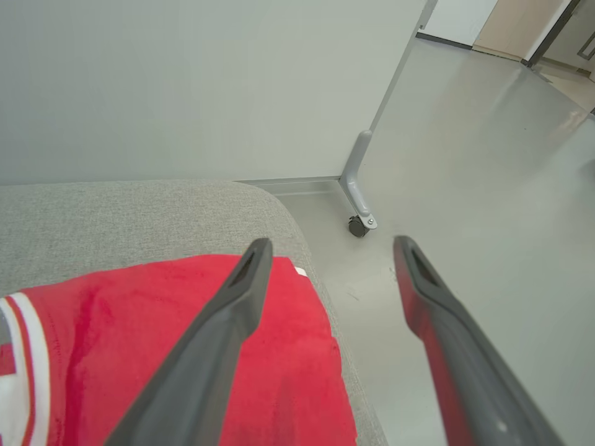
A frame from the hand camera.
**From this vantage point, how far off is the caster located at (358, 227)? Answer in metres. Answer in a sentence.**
In camera coordinates, the caster located at (358, 227) has a depth of 0.784 m.

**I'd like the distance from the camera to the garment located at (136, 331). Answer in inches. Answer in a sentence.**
The garment located at (136, 331) has a depth from the camera of 8.0 in.

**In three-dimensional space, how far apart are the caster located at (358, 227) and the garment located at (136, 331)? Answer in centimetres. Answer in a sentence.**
The segment joining the caster located at (358, 227) and the garment located at (136, 331) has a length of 64.0 cm.

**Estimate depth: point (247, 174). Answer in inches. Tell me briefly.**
In camera coordinates, point (247, 174) has a depth of 32.2 in.

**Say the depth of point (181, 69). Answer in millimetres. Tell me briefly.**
Point (181, 69) has a depth from the camera of 564 mm.

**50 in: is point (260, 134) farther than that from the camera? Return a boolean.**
False

